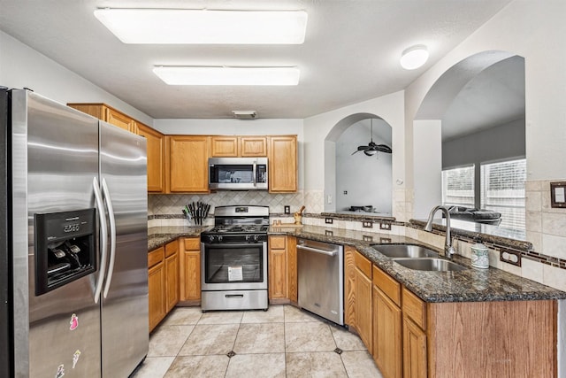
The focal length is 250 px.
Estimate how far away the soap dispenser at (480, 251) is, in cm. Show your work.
Opposite edges: (479, 238), (480, 268)
True size ≈ 19.2 cm
Size in pixels = √((480 - 479)² + (268 - 238)²) = 30 px
Depth = focal length · true size / size in pixels = 250 · 19.2 / 30 = 160.0 cm
